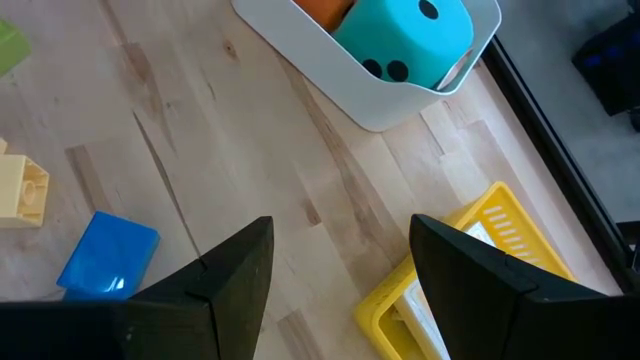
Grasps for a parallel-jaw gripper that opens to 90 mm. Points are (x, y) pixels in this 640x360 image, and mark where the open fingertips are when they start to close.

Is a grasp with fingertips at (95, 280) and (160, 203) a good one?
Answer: No

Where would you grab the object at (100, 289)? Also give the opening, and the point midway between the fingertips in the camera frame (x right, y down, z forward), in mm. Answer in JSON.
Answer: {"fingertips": [[64, 247], [166, 276]], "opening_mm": 55, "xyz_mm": [-114, 48, 182]}

